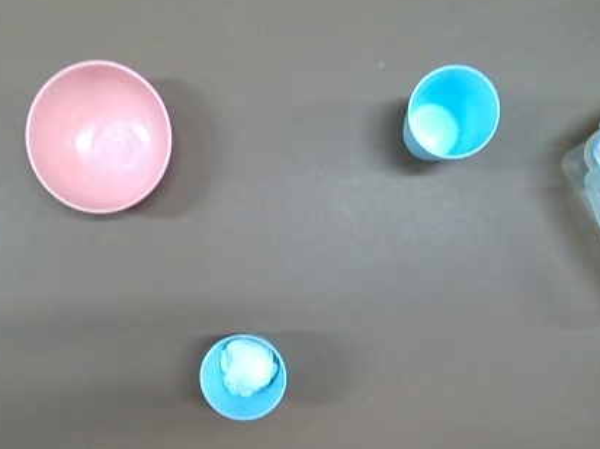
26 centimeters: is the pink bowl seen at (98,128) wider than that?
Nope.
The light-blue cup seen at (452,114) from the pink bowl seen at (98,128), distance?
Straight line: 34.2 centimeters.
